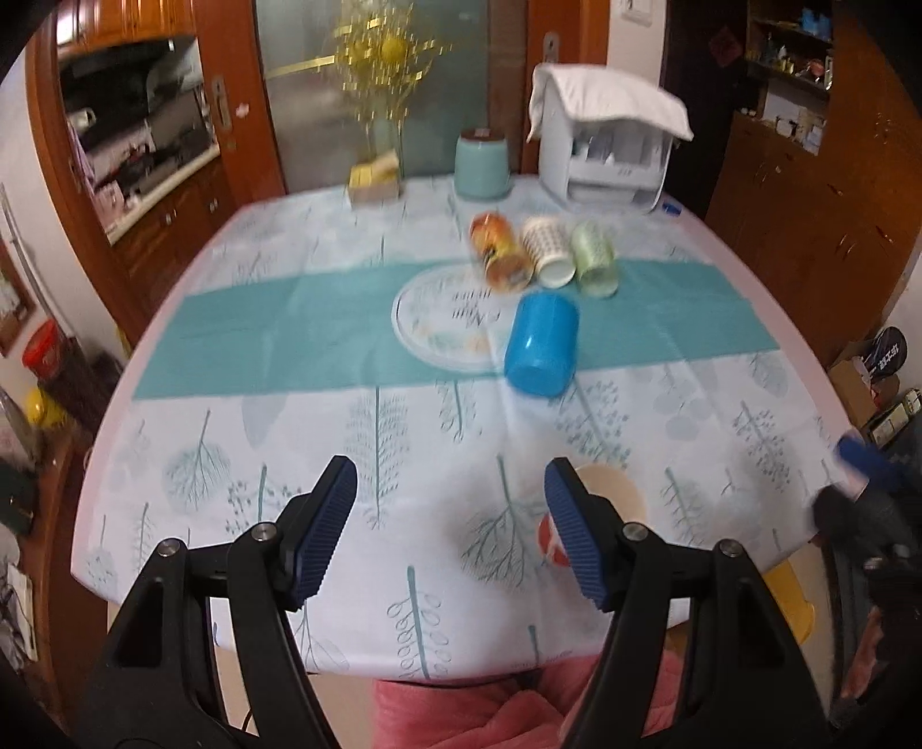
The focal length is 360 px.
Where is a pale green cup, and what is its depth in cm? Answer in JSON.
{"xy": [596, 259], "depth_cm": 46.6}
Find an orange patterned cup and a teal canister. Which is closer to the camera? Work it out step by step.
Orange patterned cup: pixel (501, 258), depth ≈ 46.6 cm
Teal canister: pixel (481, 164), depth ≈ 65.7 cm
Depths: 46.6 < 65.7
Closer: orange patterned cup
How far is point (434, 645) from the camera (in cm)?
22.3
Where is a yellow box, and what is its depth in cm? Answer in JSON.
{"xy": [374, 181], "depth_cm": 69.3}
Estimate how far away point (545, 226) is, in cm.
50.1
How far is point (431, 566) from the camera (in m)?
0.270
